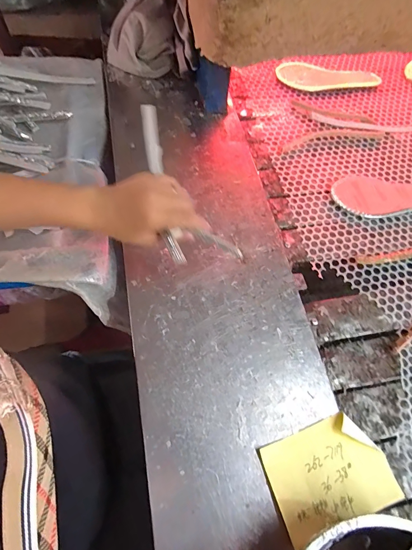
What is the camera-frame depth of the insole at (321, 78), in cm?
69.7
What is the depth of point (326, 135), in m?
0.630
